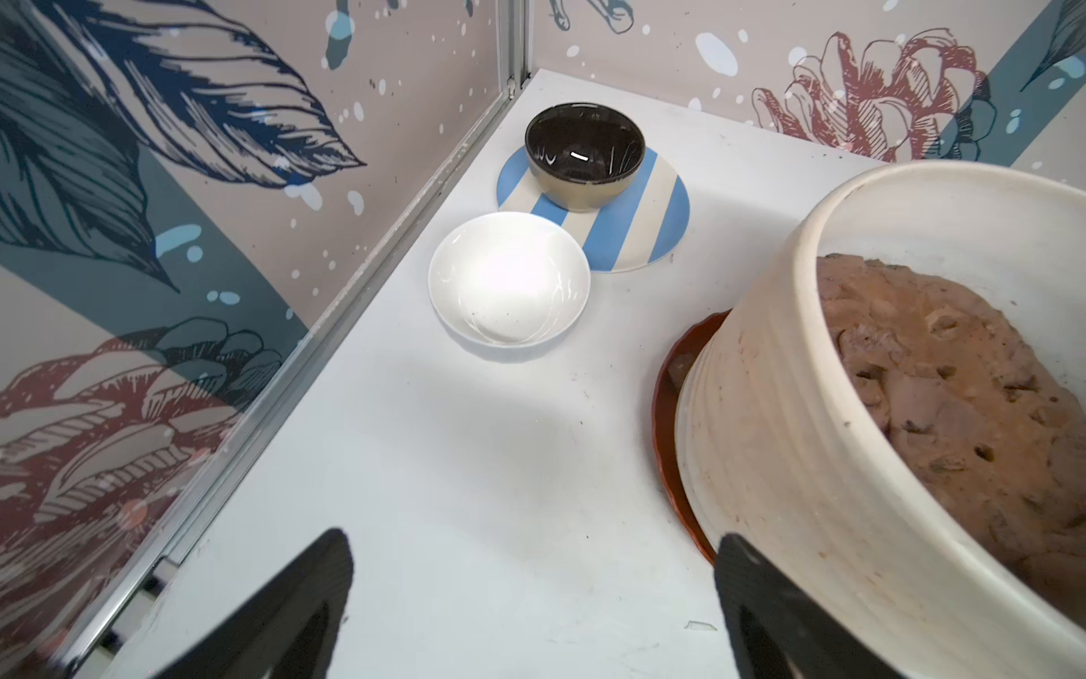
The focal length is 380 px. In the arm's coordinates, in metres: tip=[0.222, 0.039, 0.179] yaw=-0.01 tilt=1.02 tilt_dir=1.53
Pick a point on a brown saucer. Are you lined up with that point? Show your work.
Brown saucer: pixel (662, 422)
Where the gripper would land if lowered straight down: (523, 567)
Error right in the picture ~ 0.099 m
Error up in the picture ~ 0.085 m
Picture right, in the arm's axes = (cos(yaw), sin(yaw)) = (cos(-0.01), sin(-0.01)) = (1.000, -0.010)
Picture up, in the arm's axes = (-sin(yaw), cos(yaw)) = (0.010, 1.000)
Move = error right * picture right + error up * picture up = 0.099 * (1.000, -0.010) + 0.085 * (0.010, 1.000) = (0.100, 0.084) m
Target = tip + move = (0.222, 0.039) + (0.100, 0.084) = (0.322, 0.123) m
Length of the move = sqrt(0.100**2 + 0.084**2) = 0.131 m
Lined up (within 0.02 m)? 0.131 >= 0.02, so no
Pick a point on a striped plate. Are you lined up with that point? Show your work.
Striped plate: pixel (631, 232)
Where the gripper would land if lowered straight down: (523, 567)
Error right in the picture ~ 0.105 m
Error up in the picture ~ 0.273 m
Picture right, in the arm's axes = (cos(yaw), sin(yaw)) = (cos(-0.01), sin(-0.01)) = (1.000, -0.010)
Picture up, in the arm's axes = (-sin(yaw), cos(yaw)) = (0.010, 1.000)
Move = error right * picture right + error up * picture up = 0.105 * (1.000, -0.010) + 0.273 * (0.010, 1.000) = (0.108, 0.272) m
Target = tip + move = (0.222, 0.039) + (0.108, 0.272) = (0.330, 0.311) m
Length of the move = sqrt(0.108**2 + 0.272**2) = 0.293 m
Lined up (within 0.02 m)? 0.293 >= 0.02, so no
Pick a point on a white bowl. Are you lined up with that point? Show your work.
White bowl: pixel (511, 276)
Where the gripper would land if lowered straight down: (523, 567)
Error right in the picture ~ -0.014 m
Error up in the picture ~ 0.203 m
Picture right, in the arm's axes = (cos(yaw), sin(yaw)) = (cos(-0.01), sin(-0.01)) = (1.000, -0.010)
Picture up, in the arm's axes = (-sin(yaw), cos(yaw)) = (0.010, 1.000)
Move = error right * picture right + error up * picture up = -0.014 * (1.000, -0.010) + 0.203 * (0.010, 1.000) = (-0.012, 0.203) m
Target = tip + move = (0.222, 0.039) + (-0.012, 0.203) = (0.210, 0.242) m
Length of the move = sqrt((-0.012)**2 + 0.203**2) = 0.203 m
Lined up (within 0.02 m)? 0.203 >= 0.02, so no
